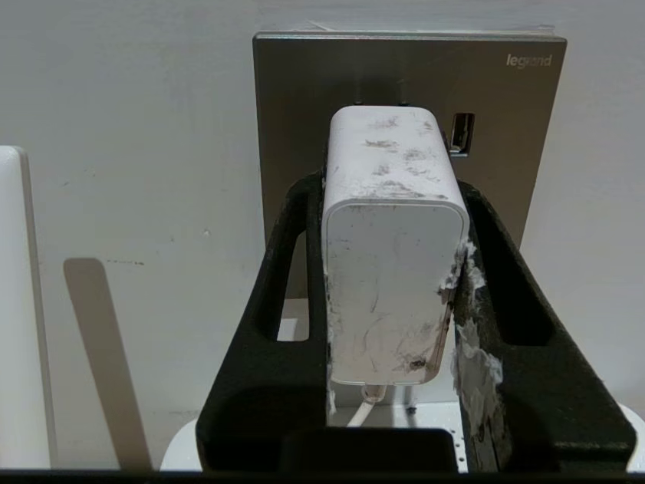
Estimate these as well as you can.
**If the image were mistakenly rotated 180 degrees, which side of centre would the grey wall socket land on, left or right?**
Left.

**Between saying the grey wall socket is on the photo's right and saying it is on the photo's left, which is accurate, the second or the first?**
The first.

**If the gripper traveled in a straight line from the camera to each object, which trip would be longer, the adapter or the grey wall socket?**
The grey wall socket.

**Does the adapter fall short of being as close to the camera as the grey wall socket?**
No.

